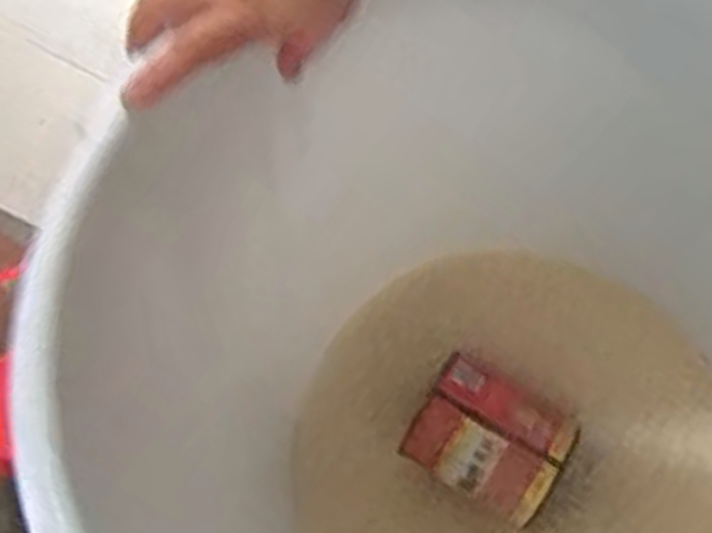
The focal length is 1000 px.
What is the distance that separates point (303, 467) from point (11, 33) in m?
0.610

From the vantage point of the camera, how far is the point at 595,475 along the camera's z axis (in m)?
0.857

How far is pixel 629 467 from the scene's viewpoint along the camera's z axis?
0.845 meters

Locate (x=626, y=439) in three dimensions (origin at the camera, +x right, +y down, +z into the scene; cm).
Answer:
(23.1, 14.8, 85.6)

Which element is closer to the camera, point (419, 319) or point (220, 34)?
point (220, 34)

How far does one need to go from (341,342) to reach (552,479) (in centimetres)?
22.0

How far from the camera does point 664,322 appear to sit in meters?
0.865

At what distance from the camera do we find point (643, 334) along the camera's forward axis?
871 millimetres

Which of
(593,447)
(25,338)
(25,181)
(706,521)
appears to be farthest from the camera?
(25,181)

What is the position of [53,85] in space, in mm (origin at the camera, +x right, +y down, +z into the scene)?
(-334, -200, 1113)

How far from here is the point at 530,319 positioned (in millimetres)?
903

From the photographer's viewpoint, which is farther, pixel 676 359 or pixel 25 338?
pixel 676 359

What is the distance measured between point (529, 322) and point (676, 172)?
0.287 meters

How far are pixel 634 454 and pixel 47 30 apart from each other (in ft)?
2.559

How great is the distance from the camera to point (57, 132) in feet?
3.572

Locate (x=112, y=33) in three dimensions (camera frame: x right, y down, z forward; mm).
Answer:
(-277, -266, 1139)

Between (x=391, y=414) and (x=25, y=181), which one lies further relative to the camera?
(x=25, y=181)

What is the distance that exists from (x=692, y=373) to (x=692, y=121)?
29.4cm

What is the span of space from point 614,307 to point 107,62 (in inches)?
24.46

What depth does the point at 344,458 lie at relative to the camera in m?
0.878

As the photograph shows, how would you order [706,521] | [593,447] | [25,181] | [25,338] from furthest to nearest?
[25,181], [593,447], [706,521], [25,338]

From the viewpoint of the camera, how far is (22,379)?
18.93 inches

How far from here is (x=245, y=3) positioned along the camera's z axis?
0.516m
